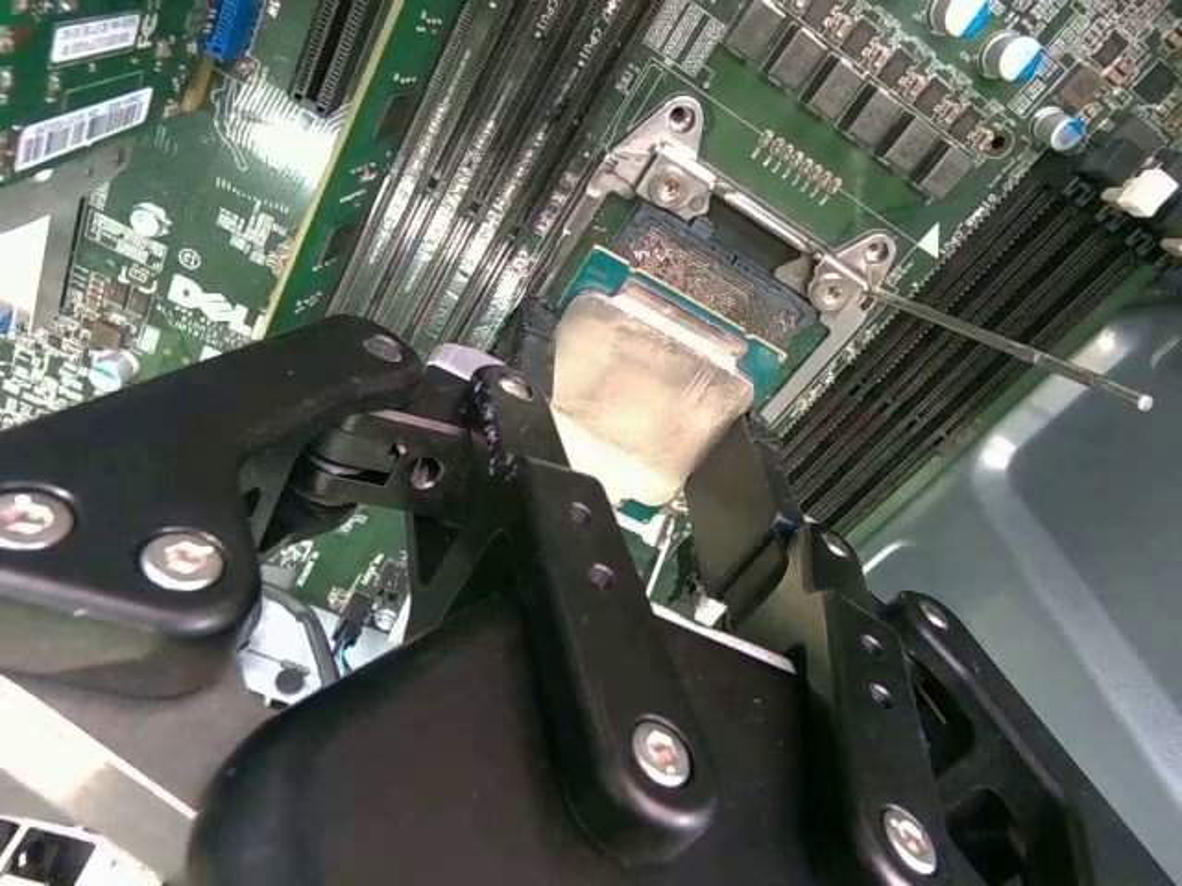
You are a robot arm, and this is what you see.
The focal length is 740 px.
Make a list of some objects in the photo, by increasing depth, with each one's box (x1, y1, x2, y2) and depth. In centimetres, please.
1. green circuit board: [0, 0, 207, 181], 10.5 cm
2. screwdriver: [868, 290, 1154, 412], 11.4 cm
3. black RAM slot: [288, 0, 382, 116], 14.2 cm
4. white plastic connector: [1103, 168, 1180, 218], 14.5 cm
5. green motherboard: [0, 0, 1182, 474], 16.0 cm
6. green circuit board: [0, 0, 1182, 600], 16.4 cm
7. black RAM slot: [785, 157, 1160, 532], 16.9 cm

